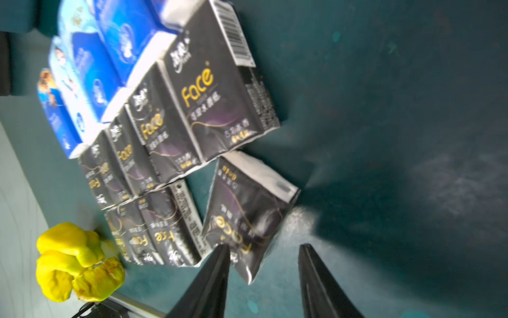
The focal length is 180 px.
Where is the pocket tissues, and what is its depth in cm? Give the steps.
Pixel: (170, 109)
Endpoints: (140, 84), (180, 175)
Size in pixels = √((180 - 140)² + (175 - 84)²) = 99 px
Real size ≈ 6.2 cm
Depth = focal length · real size / size in pixels = 180 · 6.2 / 99 = 11.3 cm
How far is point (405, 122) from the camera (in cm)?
7.3
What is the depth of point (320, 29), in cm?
8.0
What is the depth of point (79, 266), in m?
0.255
